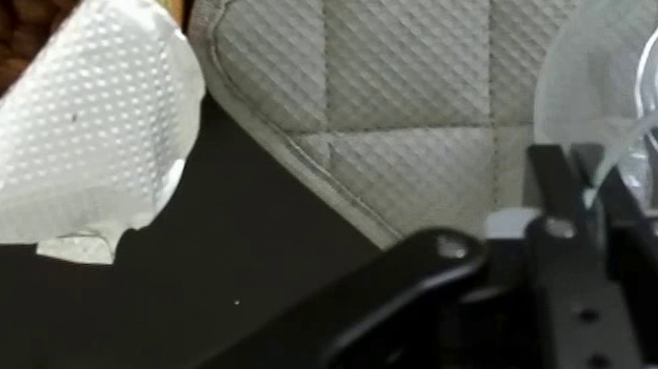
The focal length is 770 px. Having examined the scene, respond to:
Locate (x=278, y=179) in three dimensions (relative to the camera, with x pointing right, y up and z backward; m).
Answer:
(-0.016, 0.002, -0.260)

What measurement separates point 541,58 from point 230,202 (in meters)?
0.113

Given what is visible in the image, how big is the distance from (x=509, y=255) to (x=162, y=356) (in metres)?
0.187

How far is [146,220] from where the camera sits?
208 mm

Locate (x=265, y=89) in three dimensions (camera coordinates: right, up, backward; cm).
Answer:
(-1.9, 3.0, -24.4)

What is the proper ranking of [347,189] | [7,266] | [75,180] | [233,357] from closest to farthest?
[233,357]
[75,180]
[347,189]
[7,266]

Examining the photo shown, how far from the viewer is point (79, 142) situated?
0.189 m

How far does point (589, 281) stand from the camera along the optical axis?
103 mm

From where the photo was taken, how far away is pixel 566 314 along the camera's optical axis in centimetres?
9.6

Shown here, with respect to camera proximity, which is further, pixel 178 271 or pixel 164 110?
pixel 178 271

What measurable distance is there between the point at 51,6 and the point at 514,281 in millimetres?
152

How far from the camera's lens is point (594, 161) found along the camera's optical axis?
5.91 inches

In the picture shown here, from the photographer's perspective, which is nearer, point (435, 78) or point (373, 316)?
point (373, 316)

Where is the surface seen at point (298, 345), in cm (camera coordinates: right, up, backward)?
(-0.4, -2.0, -10.0)

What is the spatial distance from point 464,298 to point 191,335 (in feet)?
0.596

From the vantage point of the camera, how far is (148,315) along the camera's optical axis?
28.1 cm

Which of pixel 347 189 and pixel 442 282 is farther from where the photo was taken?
pixel 347 189

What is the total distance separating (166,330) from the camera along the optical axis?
28.2cm

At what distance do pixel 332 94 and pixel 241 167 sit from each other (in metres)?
0.040

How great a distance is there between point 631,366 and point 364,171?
169 mm

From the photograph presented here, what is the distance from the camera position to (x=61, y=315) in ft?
0.926

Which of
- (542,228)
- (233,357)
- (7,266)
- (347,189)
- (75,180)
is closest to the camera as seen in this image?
(233,357)

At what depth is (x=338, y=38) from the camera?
23.8 centimetres
